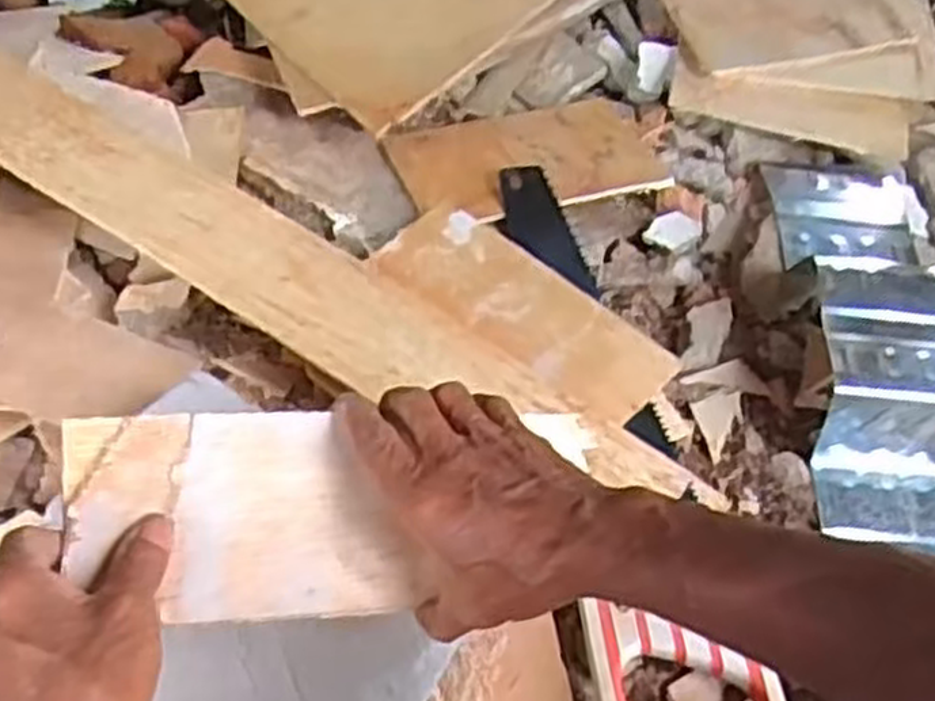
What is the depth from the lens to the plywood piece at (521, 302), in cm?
78.9
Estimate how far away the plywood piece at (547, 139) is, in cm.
92.4
